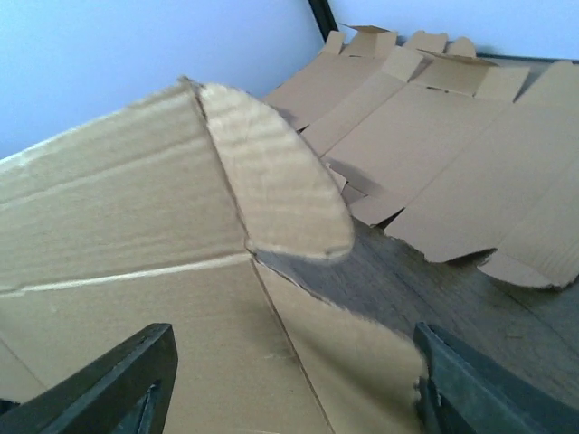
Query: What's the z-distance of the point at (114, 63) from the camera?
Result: 62.9 cm.
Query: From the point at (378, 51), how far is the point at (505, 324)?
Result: 48.7 cm.
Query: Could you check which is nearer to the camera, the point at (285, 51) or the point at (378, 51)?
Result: The point at (378, 51).
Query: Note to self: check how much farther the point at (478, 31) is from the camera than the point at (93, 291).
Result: 32.7 cm.
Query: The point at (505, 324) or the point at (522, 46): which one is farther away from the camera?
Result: The point at (522, 46).
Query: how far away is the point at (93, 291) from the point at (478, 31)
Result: 53.5 cm.
